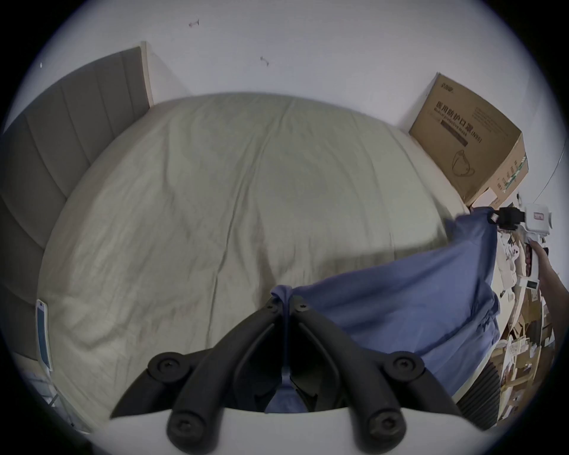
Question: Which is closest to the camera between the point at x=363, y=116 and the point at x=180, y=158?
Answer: point at x=180, y=158

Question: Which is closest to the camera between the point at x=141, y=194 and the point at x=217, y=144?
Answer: point at x=141, y=194

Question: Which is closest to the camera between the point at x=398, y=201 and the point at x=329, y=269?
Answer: point at x=329, y=269

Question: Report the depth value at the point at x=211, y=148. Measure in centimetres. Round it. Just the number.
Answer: 31

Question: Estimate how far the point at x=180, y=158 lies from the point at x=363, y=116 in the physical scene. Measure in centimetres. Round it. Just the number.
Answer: 81

